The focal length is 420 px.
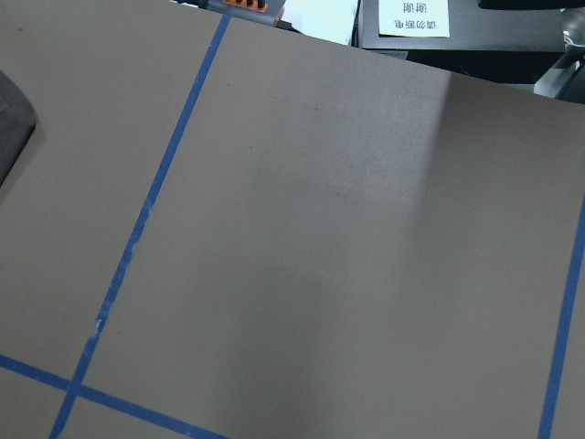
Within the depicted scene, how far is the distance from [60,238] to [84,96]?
15.2 centimetres

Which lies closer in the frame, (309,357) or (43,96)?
(309,357)

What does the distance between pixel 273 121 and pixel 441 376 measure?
288 mm

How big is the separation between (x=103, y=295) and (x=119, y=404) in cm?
9.8

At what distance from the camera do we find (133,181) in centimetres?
42.3

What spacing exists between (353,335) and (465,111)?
248mm

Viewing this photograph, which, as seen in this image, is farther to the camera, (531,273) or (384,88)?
(384,88)

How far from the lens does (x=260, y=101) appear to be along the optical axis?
0.436 metres

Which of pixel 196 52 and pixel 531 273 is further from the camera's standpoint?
pixel 196 52

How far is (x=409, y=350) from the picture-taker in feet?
1.237

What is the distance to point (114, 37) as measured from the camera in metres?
0.461

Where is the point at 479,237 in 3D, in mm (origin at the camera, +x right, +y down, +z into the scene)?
(174, 18, 397)

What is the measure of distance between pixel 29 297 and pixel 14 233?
6.7 cm

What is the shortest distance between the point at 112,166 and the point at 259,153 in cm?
14.9

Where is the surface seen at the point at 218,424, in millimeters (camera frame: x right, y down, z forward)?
(-66, 181, 369)

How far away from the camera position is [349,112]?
43.0cm

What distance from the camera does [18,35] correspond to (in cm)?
46.7

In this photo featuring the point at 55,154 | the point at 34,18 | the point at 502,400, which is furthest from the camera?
the point at 34,18

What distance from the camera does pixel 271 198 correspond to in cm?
41.3

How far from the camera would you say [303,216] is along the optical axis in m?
0.408

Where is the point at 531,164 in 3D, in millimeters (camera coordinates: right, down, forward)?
(231, -52, 410)

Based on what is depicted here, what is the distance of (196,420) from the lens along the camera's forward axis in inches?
14.59

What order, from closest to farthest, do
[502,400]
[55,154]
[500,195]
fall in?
[502,400]
[500,195]
[55,154]
